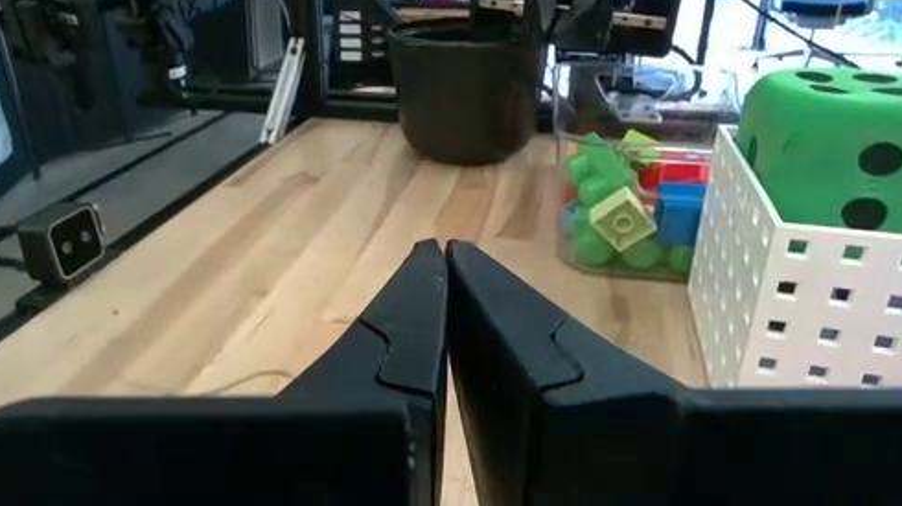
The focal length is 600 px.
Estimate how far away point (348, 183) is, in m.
0.606
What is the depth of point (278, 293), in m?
0.425
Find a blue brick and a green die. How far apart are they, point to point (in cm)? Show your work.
Blue brick: at (682, 195), depth ≈ 41.1 cm
Green die: at (856, 138), depth ≈ 26.0 cm
Difference in the image plane ≈ 3.1 cm
Depth difference = 41.1 − 26.0 = 15.1 cm
Total distance = √(difference in the image plane² + depth difference²) = √(3.1² + 15.1²) = 15.4 cm
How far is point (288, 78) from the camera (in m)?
0.757
